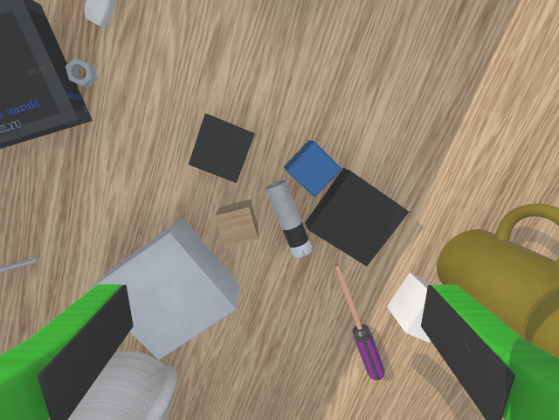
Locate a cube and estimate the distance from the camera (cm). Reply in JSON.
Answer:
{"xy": [312, 168], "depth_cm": 21.4}

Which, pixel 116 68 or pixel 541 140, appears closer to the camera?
pixel 116 68

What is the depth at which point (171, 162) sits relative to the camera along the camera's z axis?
23.6cm

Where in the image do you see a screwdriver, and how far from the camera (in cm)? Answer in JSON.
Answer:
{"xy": [363, 337], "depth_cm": 27.2}

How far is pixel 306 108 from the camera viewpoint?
0.232 metres

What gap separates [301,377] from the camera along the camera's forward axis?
301mm

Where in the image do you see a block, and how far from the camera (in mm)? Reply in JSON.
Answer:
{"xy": [237, 223], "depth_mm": 225}

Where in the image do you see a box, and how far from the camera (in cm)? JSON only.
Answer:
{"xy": [355, 217], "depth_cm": 23.6}

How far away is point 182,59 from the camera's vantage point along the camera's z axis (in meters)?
0.217

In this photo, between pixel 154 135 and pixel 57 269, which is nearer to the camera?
pixel 154 135

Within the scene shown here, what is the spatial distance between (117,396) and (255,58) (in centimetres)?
29.0

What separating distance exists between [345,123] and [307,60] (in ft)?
0.185

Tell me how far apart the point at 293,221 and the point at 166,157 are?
0.115 m

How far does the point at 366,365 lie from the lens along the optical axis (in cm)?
28.6

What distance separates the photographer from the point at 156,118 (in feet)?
0.743

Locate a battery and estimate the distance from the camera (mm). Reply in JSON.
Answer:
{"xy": [289, 218], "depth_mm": 236}

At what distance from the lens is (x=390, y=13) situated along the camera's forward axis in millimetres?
218

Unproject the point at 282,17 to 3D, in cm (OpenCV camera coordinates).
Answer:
(0.2, -14.2, 21.4)

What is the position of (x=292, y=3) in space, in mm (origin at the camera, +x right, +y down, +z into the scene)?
(9, -151, 212)

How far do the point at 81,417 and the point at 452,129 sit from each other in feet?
1.205

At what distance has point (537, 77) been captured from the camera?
0.776ft
